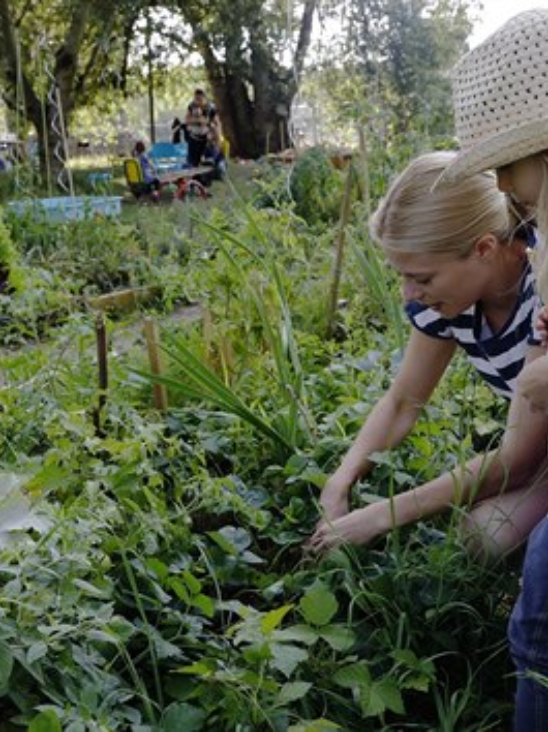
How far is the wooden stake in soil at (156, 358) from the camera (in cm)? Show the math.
Opposite edges: (148, 317), (162, 410)
Actual size ~ 24.5 cm
Apparent size = sqrt((162 - 148)**2 + (410 - 317)**2) = 94 px
Focal length ~ 900 px
Distance = focal length * actual size / apparent size = 900 * 24.5 / 94 = 234.6 cm
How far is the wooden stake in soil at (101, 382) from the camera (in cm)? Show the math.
Opposite edges: (101, 315), (101, 436)
Actual size ~ 29.8 cm
Apparent size = 436 - 315 = 121 px
Distance = focal length * actual size / apparent size = 900 * 29.8 / 121 = 221.7 cm
